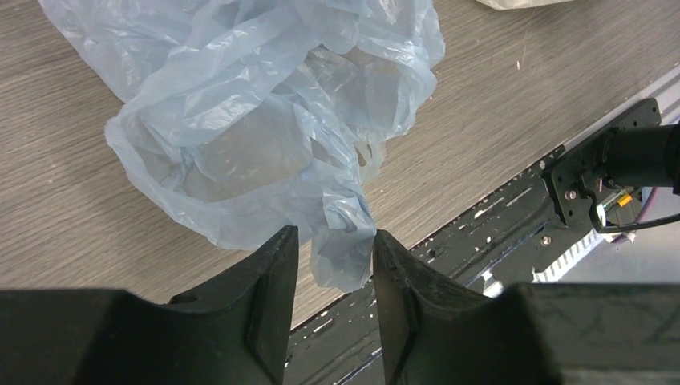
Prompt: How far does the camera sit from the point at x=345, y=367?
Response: 28.1 cm

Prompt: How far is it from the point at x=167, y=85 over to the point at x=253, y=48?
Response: 3.9 cm

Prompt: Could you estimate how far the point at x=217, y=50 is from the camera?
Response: 14.2 cm

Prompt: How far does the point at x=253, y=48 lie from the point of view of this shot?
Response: 14.9 cm

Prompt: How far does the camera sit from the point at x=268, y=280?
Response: 9.0 cm

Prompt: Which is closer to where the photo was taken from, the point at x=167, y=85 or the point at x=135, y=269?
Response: The point at x=167, y=85

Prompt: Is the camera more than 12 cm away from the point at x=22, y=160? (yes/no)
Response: Yes

